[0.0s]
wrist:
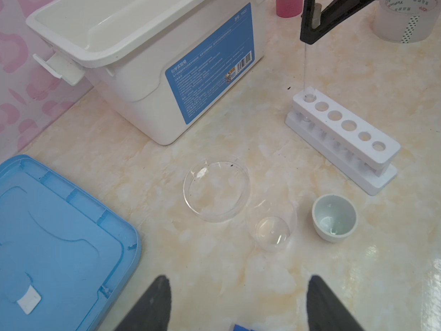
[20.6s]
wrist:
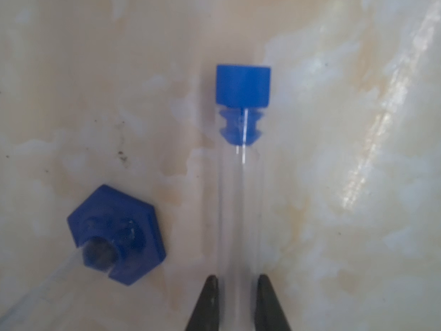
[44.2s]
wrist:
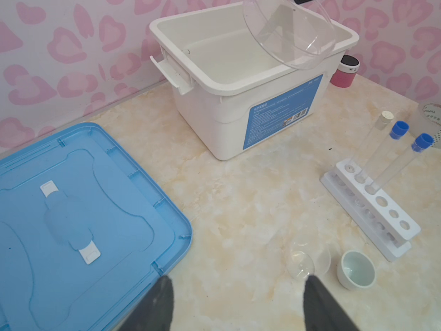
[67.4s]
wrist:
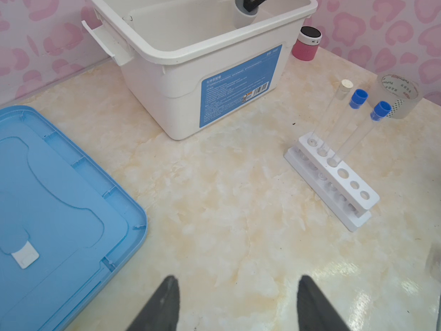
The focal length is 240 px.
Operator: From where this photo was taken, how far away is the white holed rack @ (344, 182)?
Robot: 34.2 cm
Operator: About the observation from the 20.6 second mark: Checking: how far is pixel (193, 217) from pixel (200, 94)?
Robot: 4.6 cm
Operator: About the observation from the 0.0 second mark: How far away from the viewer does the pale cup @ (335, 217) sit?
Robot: 26.3 cm
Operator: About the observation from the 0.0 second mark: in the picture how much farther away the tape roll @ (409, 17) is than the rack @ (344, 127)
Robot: 8.1 cm
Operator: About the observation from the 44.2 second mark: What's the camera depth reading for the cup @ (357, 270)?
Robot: 32.5 cm
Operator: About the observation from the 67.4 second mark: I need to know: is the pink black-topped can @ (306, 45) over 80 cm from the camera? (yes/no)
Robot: no
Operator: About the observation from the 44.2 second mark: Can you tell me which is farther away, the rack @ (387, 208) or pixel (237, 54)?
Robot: pixel (237, 54)
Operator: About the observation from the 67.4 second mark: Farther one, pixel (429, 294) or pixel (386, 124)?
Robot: pixel (386, 124)
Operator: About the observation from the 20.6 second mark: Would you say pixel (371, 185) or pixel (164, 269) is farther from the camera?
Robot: pixel (164, 269)
